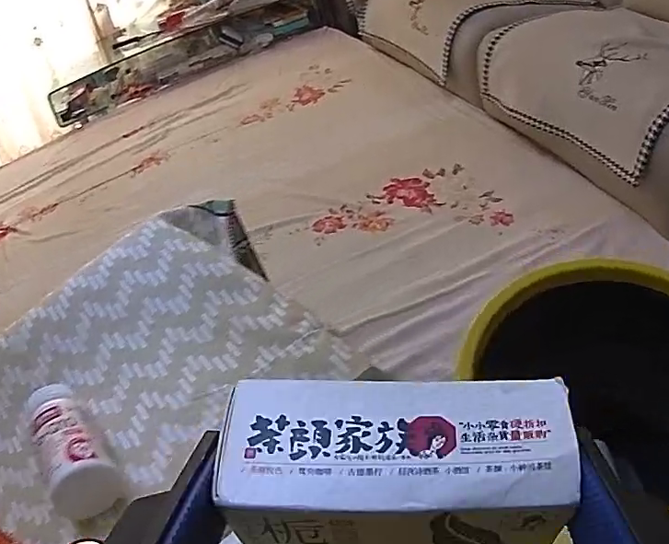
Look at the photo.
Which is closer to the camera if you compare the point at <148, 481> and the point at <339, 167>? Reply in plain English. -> The point at <148, 481> is nearer.
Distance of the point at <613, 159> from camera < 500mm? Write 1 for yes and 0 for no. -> 0
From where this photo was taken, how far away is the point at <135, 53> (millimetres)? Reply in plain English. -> Around 2179mm.
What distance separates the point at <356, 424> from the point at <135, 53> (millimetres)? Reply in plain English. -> Looks like 2440mm.
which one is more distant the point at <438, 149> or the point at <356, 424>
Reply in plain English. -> That's the point at <438, 149>.
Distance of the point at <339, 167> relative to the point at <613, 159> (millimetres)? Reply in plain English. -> Roughly 717mm in a straight line.
